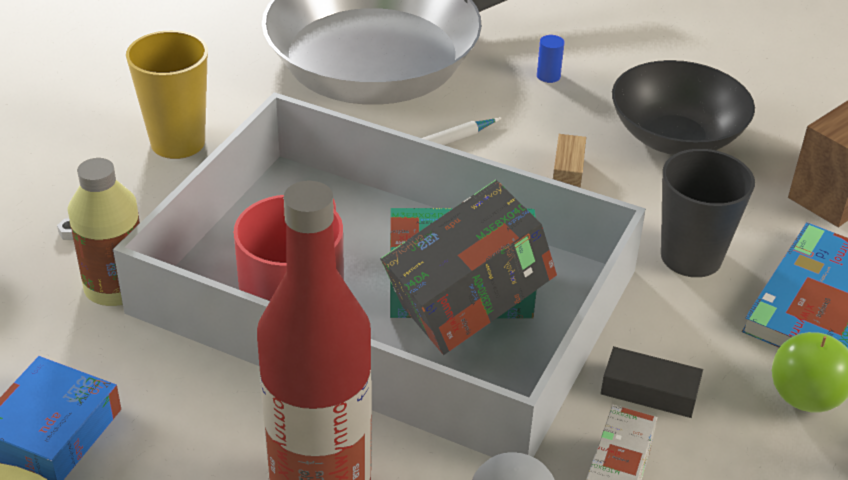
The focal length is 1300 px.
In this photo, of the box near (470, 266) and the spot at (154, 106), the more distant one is the spot at (154, 106).
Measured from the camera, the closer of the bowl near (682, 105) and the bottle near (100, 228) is the bottle.
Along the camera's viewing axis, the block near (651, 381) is 1.06 m out.
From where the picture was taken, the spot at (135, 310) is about 1.13 m away.
